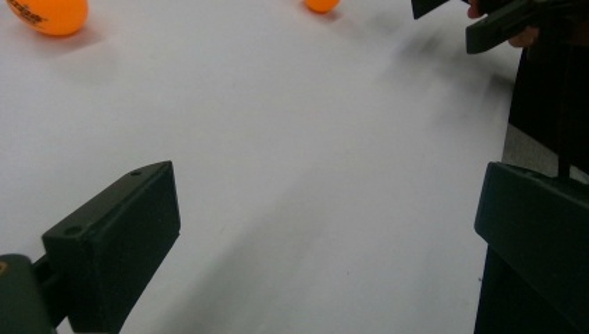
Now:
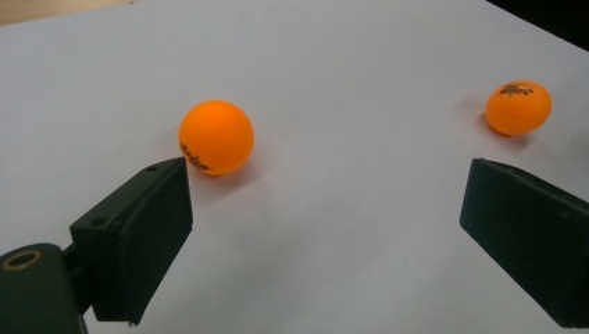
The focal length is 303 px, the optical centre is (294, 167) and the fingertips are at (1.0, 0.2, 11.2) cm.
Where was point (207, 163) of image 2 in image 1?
[40, 13]
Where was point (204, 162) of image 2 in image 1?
[36, 11]
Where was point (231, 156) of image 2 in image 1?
[68, 13]
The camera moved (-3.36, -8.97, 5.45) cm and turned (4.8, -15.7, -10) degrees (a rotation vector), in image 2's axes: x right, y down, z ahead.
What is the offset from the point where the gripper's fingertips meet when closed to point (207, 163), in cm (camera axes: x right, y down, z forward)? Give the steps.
Match in image 1: (40, 13)
Lens distortion: small
Without the rotation = (40, 13) rotated by (-4.8, 15.7, 10) degrees = (185, 36)
Parallax in y = 36 - 163 = -127 px
Pixels from centre = 36 - 167 = -131 px
Depth = (focal length · move down - pixels from centre · move ahead) / parallax = (303 · (-8.97) - (-131) · 5.45) / (-127) = (-2717.91 - (-713.95)) / (-127) = -2003.96 / (-127) = 15.8 cm
Right of the camera = (x - centre x) · depth / focal length = (207 - 294) · 15.8 / 303 = -4.5 cm
Down from the camera = (y - centre y) · depth / focal length = (163 - 167) · 15.8 / 303 = -0.2 cm
Offset = (right, down, depth) - fingertips = (-4.5, -0.2, 15.8) - (1.0, 0.2, 11.2) = (-5.5, -0.4, 4.6) cm
Between the fingers? no
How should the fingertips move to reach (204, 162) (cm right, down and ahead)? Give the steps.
Match in image 1: (36, 11)
Lens distortion: small
Without the rotation = (36, 11) rotated by (-4.8, 15.7, 10) degrees = (182, 34)
Parallax in y = 34 - 162 = -128 px
Pixels from centre = 34 - 167 = -133 px
Depth = (focal length · move down - pixels from centre · move ahead) / parallax = (303 · (-8.97) - (-133) · 5.45) / (-128) = (-2717.91 - (-724.85)) / (-128) = -1993.06 / (-128) = 15.6 cm
Right of the camera = (x - centre x) · depth / focal length = (204 - 294) · 15.6 / 303 = -4.6 cm
Down from the camera = (y - centre y) · depth / focal length = (162 - 167) · 15.6 / 303 = -0.3 cm
Offset = (right, down, depth) - fingertips = (-4.6, -0.3, 15.6) - (1.0, 0.2, 11.2) = (-5.6, -0.5, 4.4) cm
Between the fingers? no
